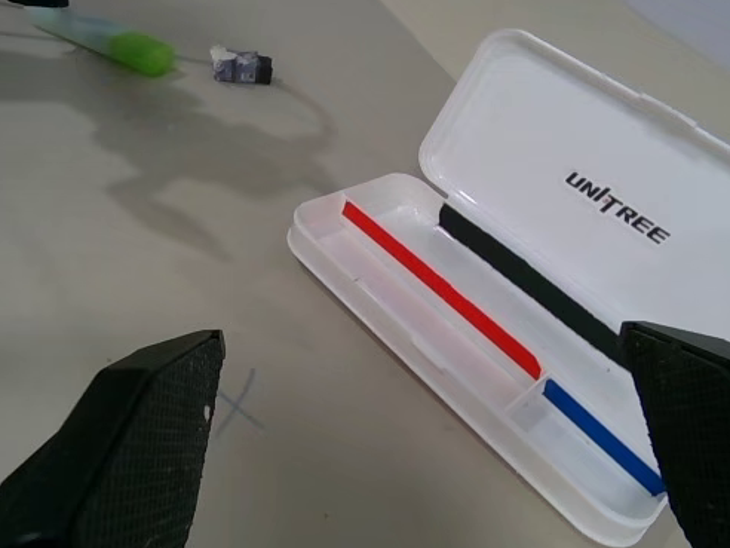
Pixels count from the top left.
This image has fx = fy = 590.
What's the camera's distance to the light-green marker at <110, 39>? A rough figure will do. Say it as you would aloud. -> Thirty-five centimetres.
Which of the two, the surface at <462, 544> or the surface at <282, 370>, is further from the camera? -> The surface at <282, 370>.
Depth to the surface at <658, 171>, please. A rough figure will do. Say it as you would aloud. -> Twenty-four centimetres.
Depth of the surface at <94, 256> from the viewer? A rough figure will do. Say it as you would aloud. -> Twenty-five centimetres.
